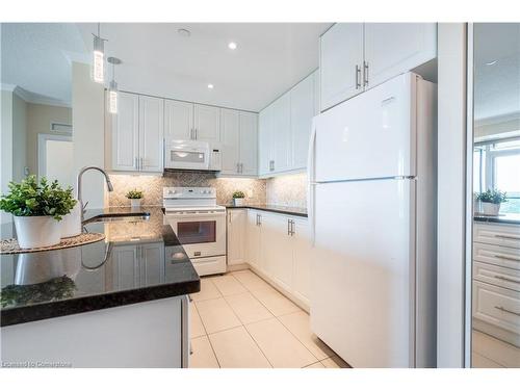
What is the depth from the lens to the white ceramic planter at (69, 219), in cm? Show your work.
Opposite edges: (77, 201), (77, 235)
True span across the view ≈ 15.8 cm
Span in the image = 235 − 201 = 34 px
Focal length ≈ 230 px
Depth = focal length × true span / span in the image = 230 × 15.8 / 34 = 106.9 cm
